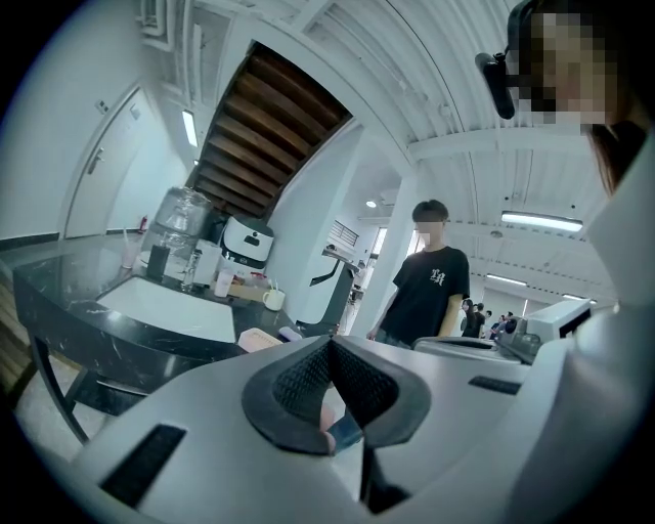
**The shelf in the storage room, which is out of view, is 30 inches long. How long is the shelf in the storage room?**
30 inches

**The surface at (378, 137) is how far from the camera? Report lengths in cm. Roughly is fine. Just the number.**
137

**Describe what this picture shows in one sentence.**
A wide fisheye view shows a dark gripper in front of a glossy dark table with assorted items on it, with people standing in a white indoor space.

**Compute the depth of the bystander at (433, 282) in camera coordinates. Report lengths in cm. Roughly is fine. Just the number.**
74

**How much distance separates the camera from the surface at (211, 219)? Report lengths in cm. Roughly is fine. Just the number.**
154

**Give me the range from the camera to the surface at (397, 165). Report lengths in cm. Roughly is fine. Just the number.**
164

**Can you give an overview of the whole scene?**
The photo shows a bright indoor space with white walls, a white beamed ceiling and the underside of a brown staircase. A dark marbled table on the left holds containers, a cup and other items, while a person in a black T-shirt stands near the middle. A gripper with dark textured fingers fills the foreground, and another person wearing a head-mounted device is close by at the upper right.

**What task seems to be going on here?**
Gripping something with a gripper

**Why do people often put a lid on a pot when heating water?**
A lid traps heat so the water boils sooner.

